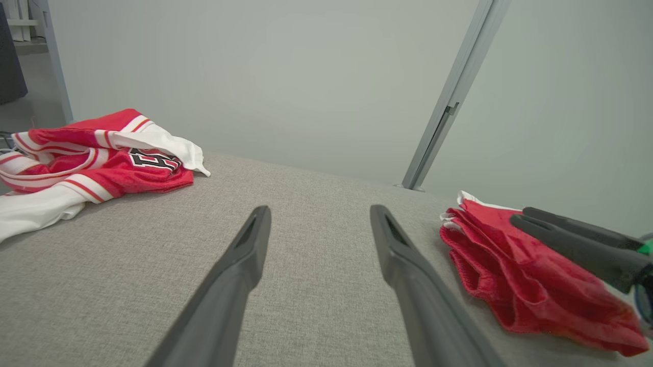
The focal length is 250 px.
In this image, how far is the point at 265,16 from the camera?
558 millimetres

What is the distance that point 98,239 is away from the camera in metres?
0.222

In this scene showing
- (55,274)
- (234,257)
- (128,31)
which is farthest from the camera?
(128,31)

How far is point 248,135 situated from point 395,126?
40.9 centimetres

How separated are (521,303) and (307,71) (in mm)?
612

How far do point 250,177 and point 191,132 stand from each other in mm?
438

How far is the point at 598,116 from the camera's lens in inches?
26.24

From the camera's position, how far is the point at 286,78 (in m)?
0.627

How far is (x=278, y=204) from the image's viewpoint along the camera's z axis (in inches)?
12.63

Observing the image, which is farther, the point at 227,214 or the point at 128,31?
the point at 128,31

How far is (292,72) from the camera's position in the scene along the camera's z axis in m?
0.619

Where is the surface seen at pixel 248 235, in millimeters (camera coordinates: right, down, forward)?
(-28, 14, 89)

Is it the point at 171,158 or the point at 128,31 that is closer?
the point at 171,158

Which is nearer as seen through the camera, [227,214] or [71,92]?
[227,214]

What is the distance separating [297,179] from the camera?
402 millimetres

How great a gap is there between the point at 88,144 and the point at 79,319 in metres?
0.195

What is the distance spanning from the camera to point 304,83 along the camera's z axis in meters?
0.633

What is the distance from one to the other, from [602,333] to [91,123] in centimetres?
56.3

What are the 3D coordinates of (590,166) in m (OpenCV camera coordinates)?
(0.817, -0.091, 0.744)

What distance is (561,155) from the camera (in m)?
0.730

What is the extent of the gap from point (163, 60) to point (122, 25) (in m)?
0.110

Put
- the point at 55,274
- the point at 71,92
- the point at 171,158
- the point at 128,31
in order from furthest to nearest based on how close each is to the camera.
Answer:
1. the point at 71,92
2. the point at 128,31
3. the point at 171,158
4. the point at 55,274

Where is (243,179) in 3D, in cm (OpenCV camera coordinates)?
(-12.1, -2.4, 36.5)
